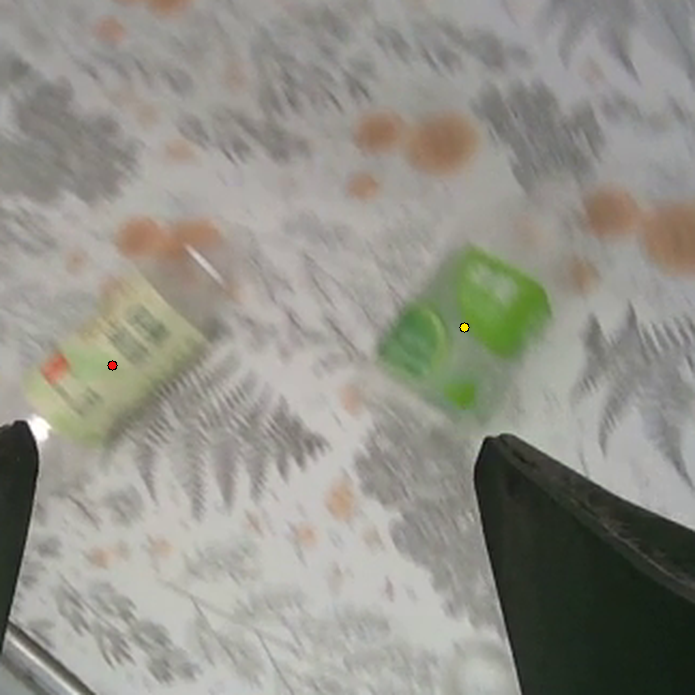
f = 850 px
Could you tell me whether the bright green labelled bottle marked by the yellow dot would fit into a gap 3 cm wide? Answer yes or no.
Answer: No
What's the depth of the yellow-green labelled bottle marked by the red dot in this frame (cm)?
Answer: 48.3
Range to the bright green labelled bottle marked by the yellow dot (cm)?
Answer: 40.6
